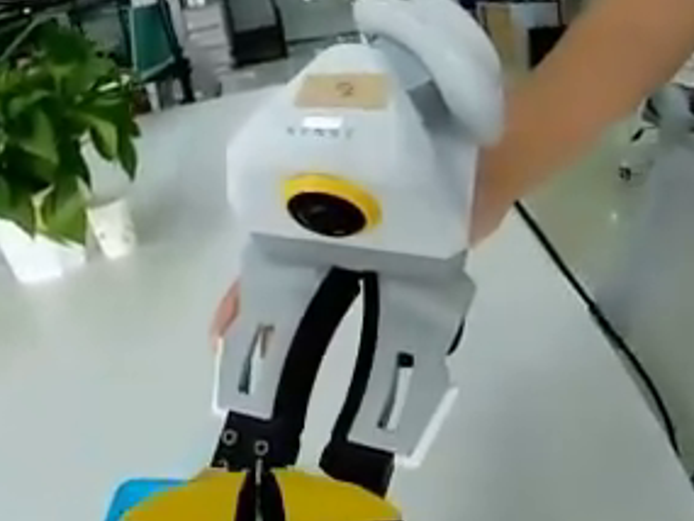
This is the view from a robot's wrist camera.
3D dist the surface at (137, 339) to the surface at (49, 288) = 221 millimeters
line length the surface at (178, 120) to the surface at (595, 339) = 1340 millimeters
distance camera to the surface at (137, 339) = 473 millimeters
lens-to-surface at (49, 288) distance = 592 millimeters
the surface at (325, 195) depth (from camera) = 132 millimeters
